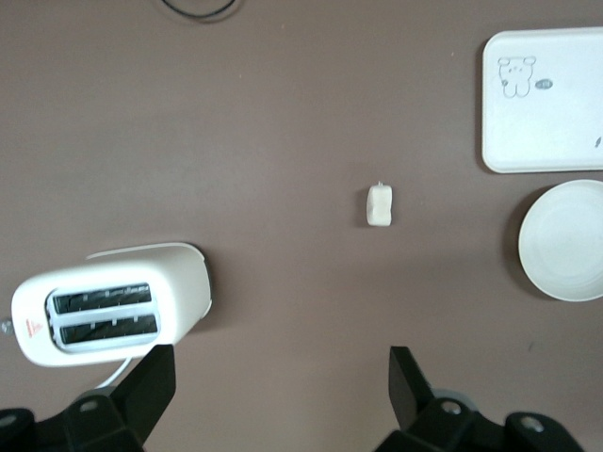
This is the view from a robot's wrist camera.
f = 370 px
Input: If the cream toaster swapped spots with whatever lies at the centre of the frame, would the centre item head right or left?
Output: left
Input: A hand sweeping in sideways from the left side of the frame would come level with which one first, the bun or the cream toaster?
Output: the cream toaster
